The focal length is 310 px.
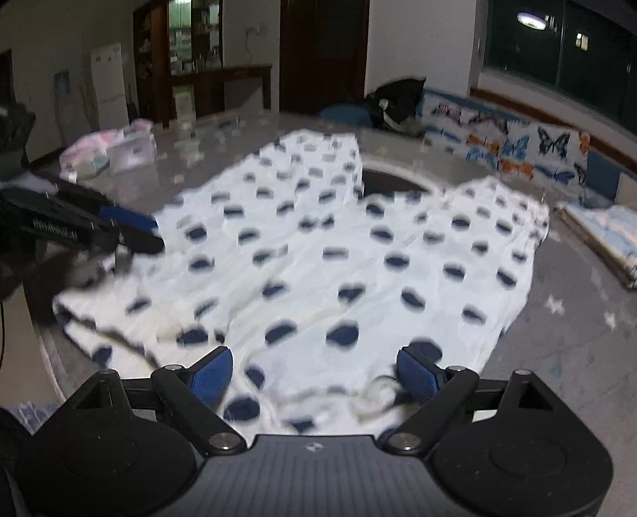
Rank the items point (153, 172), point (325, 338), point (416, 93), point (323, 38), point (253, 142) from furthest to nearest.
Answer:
point (323, 38) > point (416, 93) > point (253, 142) > point (153, 172) > point (325, 338)

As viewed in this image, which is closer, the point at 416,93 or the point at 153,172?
the point at 153,172

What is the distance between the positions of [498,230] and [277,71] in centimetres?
275.3

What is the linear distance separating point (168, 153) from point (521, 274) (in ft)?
1.862

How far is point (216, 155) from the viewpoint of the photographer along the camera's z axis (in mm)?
471

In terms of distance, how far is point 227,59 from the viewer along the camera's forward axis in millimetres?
2599

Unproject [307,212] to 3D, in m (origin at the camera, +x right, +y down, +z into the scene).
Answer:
(-0.011, -0.045, 0.299)

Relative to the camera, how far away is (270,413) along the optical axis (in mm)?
134

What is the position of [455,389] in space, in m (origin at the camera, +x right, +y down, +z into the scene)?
(0.040, 0.037, 0.076)

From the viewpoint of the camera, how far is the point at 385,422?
0.132 metres

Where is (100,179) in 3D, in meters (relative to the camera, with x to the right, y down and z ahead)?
(-0.372, -0.143, 0.415)

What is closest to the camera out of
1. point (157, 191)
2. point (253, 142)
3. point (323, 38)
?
point (157, 191)

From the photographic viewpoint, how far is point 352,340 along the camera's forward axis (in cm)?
17.2

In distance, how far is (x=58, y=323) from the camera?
17.5cm

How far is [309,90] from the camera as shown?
2.429 m

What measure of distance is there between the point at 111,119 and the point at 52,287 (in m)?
4.561

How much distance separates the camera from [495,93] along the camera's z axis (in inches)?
69.89

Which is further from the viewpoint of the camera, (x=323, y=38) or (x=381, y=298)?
(x=323, y=38)

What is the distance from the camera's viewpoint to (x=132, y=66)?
344.7 centimetres

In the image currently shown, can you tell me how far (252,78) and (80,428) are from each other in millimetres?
3135

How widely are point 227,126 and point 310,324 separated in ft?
2.002

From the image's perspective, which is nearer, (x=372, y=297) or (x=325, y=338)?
(x=325, y=338)

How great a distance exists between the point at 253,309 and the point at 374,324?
0.076 meters
